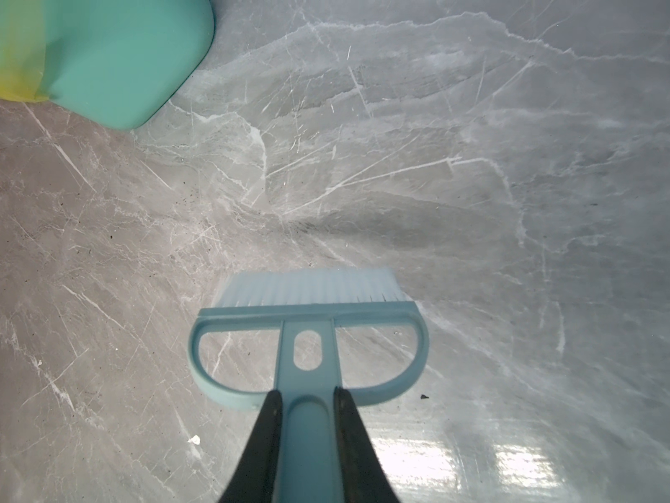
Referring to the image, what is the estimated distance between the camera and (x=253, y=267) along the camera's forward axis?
0.796 ft

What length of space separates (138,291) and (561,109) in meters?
0.381

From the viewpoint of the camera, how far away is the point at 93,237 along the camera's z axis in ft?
1.018

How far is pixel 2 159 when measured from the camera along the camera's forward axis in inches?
15.77

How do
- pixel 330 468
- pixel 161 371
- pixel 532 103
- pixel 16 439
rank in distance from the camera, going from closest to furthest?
1. pixel 330 468
2. pixel 532 103
3. pixel 161 371
4. pixel 16 439

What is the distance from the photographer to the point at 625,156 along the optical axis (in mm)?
178

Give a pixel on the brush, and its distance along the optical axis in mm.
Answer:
(307, 313), 123 mm

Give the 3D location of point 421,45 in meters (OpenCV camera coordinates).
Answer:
(0.066, -0.150, 0.223)

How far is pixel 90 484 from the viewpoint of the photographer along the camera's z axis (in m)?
0.268

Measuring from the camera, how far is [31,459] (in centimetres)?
29.8

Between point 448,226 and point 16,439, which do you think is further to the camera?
point 16,439

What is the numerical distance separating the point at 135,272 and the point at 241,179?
0.153 metres

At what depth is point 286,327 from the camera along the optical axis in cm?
11.9

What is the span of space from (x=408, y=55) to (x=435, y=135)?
6.9 cm

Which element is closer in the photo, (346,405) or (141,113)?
(346,405)

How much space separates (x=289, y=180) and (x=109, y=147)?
259mm

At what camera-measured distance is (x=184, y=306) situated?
0.852 feet

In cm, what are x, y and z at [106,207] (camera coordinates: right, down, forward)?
(-27.2, -4.9, 30.9)
